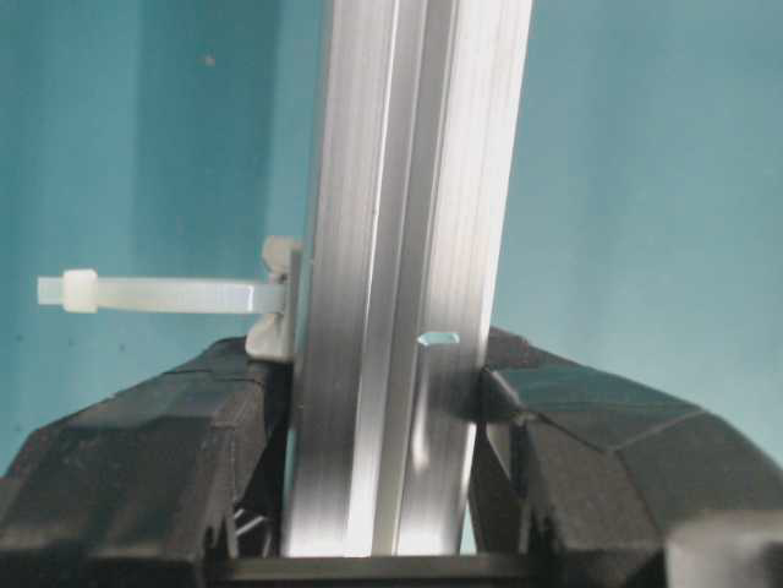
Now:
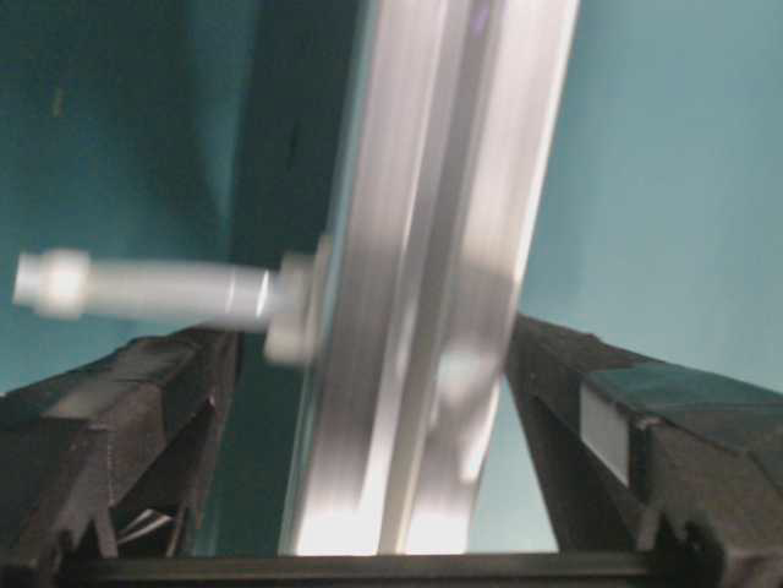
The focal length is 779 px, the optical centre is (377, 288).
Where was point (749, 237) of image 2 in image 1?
[614, 161]
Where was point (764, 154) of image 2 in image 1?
[618, 112]
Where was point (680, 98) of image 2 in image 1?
[567, 81]
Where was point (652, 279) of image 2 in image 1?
[558, 188]
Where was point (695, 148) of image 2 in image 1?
[578, 110]
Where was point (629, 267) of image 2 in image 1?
[544, 181]
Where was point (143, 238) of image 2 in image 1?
[263, 167]
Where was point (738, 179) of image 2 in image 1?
[605, 127]
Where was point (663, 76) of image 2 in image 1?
[557, 69]
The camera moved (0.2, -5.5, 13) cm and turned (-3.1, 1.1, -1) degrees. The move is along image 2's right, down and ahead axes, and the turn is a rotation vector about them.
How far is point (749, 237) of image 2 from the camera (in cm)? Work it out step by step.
Same point in image 1: (614, 161)
Lens distortion: small
Without the rotation = (614, 161) rotated by (3.1, -1.1, 1) degrees = (603, 122)
Parallax in x = 603 − 749 = -146 px
Pixels from centre = 603 − 377 = 226 px
Depth = (focal length × move right − pixels from centre × move ahead) ÷ parallax = (779 × 0.2 − 226 × 13) ÷ (-146) = (155.8 − 2938) ÷ (-146) = -2782.2 ÷ (-146) = 19.1 cm
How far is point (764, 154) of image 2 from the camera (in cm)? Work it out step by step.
Same point in image 1: (618, 112)
Lens distortion: small
Without the rotation = (618, 112) rotated by (3.1, -1.1, 1) degrees = (608, 72)
Parallax in x = 608 − 764 = -156 px
Pixels from centre = 608 − 377 = 231 px
Depth = (focal length × move right − pixels from centre × move ahead) ÷ parallax = (779 × 0.2 − 231 × 13) ÷ (-156) = (155.8 − 3003) ÷ (-156) = -2847.2 ÷ (-156) = 18.3 cm
